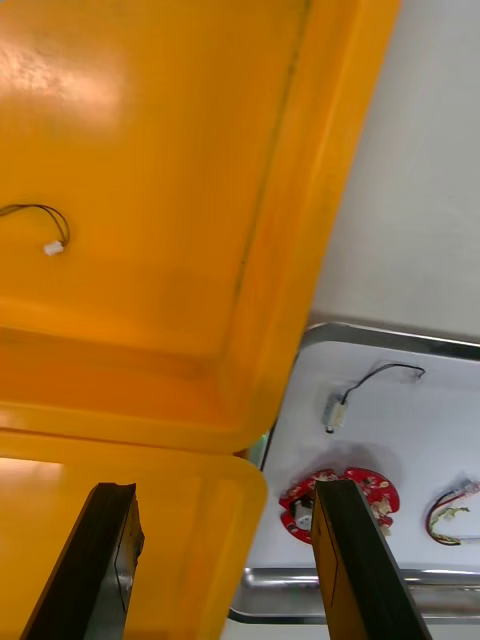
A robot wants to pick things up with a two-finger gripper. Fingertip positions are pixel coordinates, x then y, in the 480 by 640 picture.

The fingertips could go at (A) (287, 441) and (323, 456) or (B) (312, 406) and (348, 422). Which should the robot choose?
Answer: B

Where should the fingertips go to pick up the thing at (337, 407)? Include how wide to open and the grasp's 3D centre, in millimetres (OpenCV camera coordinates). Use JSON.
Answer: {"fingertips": [[311, 406], [352, 416]], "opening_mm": 33, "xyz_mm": [72, 72, 277]}

